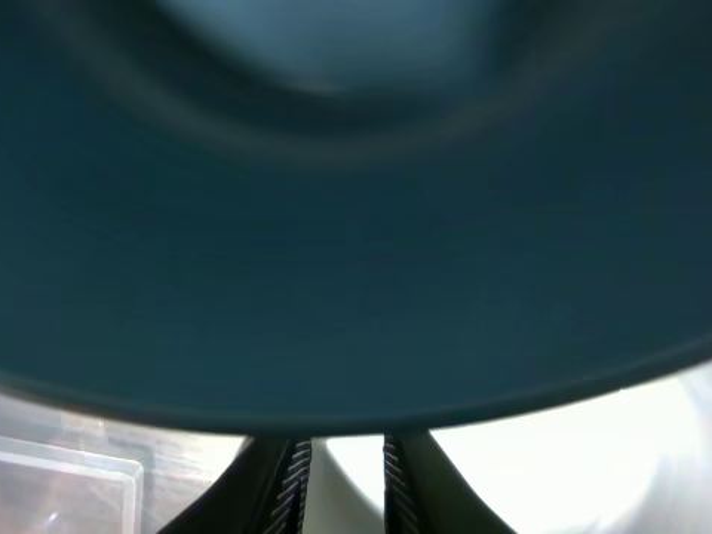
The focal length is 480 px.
Camera distance of the point at 156,487? Answer: 15.3 cm.
How far away does the point at 106,472 sit from the point where this was shot? Answer: 15.3 cm.
Camera distance of the point at 242,479? Answer: 6.2 cm.
Is it the point at 683,479 or the point at 246,101 that's closer to the camera? Answer: The point at 246,101.
The point at 269,114 is less than 7 cm from camera, true? Answer: Nope.
What depth would a depth sensor at the camera report for the point at 509,450? Answer: 14.0 cm.
How far would I have to move to get from the point at 242,479 to the point at 246,101 in a straight line? Answer: 8.0 cm.
